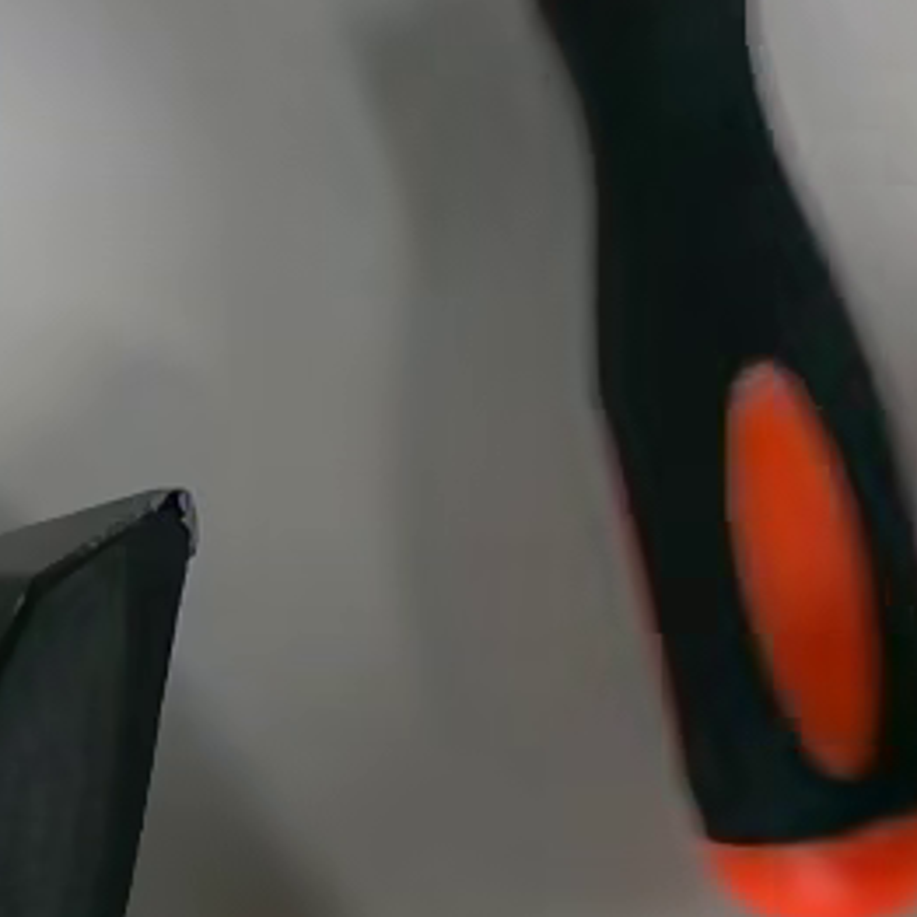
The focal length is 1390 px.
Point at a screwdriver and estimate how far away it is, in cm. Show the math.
Position in the image: (771, 519)
Endpoints: (597, 299), (819, 248)
Size in pixels = √((819 - 597)² + (299 - 248)²) = 228 px
Actual size ≈ 1.8 cm
Distance from the camera = focal length · actual size / size in pixels = 1390 · 1.8 / 228 = 11.0 cm
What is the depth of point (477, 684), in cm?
12.5
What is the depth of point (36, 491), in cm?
12.5
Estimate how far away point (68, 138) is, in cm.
12.3
